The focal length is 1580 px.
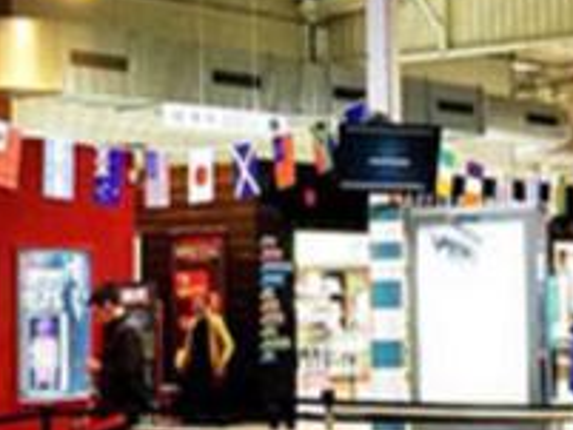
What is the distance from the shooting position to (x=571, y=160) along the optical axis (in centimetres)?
2606

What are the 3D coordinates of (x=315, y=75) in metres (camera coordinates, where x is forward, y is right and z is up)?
(19.52, 0.35, 1.71)

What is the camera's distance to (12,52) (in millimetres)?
16486

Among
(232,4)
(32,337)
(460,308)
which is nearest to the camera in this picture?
(460,308)

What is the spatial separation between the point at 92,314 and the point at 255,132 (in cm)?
322

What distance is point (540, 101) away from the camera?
79.8 ft

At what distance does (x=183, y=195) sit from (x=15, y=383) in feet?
14.2

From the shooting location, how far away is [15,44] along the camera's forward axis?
16.5 metres

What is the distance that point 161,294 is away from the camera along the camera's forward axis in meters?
20.5

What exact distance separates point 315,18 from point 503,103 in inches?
125

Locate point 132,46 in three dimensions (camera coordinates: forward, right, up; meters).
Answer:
(17.39, -1.68, 1.83)

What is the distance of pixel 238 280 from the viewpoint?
1960 cm

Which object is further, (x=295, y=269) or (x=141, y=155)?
(x=295, y=269)

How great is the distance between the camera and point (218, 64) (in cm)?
1830

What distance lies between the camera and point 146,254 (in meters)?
20.7

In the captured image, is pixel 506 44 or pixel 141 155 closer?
pixel 141 155

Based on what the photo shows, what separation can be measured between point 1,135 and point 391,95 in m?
2.87

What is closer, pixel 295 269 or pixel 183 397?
pixel 183 397

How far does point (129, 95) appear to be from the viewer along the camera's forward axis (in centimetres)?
1728

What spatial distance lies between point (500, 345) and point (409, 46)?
9.47 meters

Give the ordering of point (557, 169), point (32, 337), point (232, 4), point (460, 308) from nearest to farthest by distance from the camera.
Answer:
point (460, 308)
point (32, 337)
point (232, 4)
point (557, 169)

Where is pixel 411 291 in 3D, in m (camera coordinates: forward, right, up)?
(12.36, 0.98, -0.60)

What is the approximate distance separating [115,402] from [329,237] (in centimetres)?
1076
